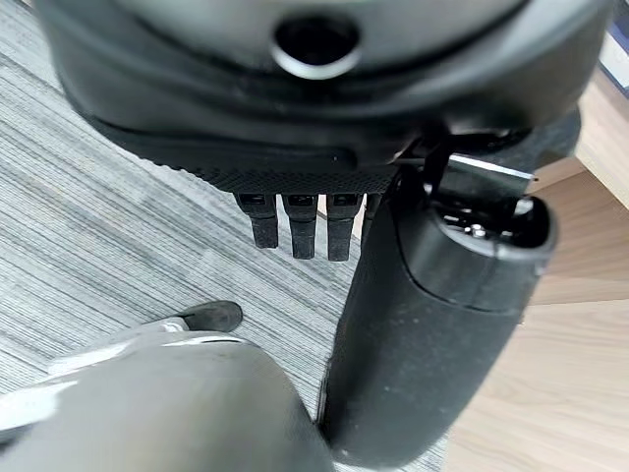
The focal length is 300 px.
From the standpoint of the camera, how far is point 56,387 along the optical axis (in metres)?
0.108

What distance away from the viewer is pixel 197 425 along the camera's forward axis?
0.079 m

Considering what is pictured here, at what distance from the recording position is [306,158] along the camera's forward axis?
0.064 m

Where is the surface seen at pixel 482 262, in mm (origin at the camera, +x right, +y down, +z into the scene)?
(29, 3, 55)

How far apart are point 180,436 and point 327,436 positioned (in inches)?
1.68

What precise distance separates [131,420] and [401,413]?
2.84 inches

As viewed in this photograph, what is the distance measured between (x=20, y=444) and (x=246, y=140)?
0.105 metres

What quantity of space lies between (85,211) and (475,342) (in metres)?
0.640

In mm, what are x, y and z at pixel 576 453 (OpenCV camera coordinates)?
(349, 291, 410)

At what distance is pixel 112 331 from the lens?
51.0cm

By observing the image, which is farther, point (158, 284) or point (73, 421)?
point (158, 284)

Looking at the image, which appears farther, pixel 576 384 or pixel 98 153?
pixel 98 153

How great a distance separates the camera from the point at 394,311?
6.6cm

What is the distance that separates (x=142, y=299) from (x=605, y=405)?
72.9 centimetres

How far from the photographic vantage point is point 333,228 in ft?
0.497

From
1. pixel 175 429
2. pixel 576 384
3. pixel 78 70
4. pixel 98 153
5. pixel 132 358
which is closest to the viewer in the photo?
pixel 78 70

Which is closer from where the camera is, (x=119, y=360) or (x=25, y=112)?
(x=119, y=360)

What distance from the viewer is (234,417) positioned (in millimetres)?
83

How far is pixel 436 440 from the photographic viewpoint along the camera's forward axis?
3.31 inches

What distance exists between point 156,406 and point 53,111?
26.29 inches

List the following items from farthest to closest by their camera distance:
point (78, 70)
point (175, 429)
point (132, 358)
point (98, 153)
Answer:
point (98, 153) → point (132, 358) → point (175, 429) → point (78, 70)

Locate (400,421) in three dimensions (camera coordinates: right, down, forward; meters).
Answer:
(0.019, 0.045, 0.078)

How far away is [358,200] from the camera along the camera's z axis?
115 millimetres
